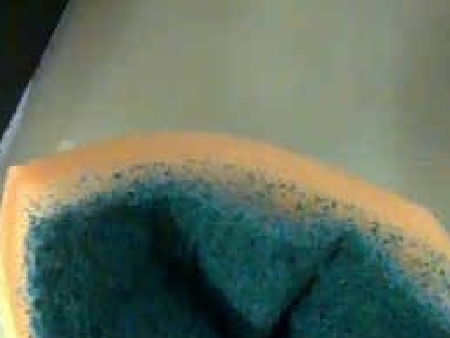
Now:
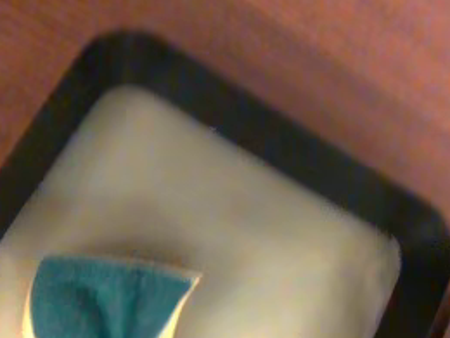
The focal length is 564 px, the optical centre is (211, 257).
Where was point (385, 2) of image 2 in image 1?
out of view
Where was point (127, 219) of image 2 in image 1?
[222, 20]
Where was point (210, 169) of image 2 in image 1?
out of view
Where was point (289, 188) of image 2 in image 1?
out of view
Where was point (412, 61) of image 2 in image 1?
out of view
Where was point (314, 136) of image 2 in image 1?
out of view
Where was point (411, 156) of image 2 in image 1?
out of view
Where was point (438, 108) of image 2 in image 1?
out of view
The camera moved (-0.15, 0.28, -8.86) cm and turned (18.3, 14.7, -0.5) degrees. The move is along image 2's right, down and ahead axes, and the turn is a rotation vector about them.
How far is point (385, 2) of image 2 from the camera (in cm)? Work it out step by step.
In image 1: out of view, so can't triangulate
Depth by eye ≈ 32.7 cm
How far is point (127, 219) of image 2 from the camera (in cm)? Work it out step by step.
In image 1: (222, 20)
Lens distortion: small
With the camera's turn undone = (222, 20) rotated by (-18.3, -14.7, 0.5) degrees = (80, 210)
Shift in x = 80 - 127 = -47 px
Pixels from centre = 80 - 211 = -131 px
Depth = (focal length × move right - pixels from centre × move ahead) / shift = (564 × (-0.15) - (-131) × (-8.86)) / (-47) = (-84.6 - 1160.66) / (-47) = -1245.26 / (-47) = 26.5 cm
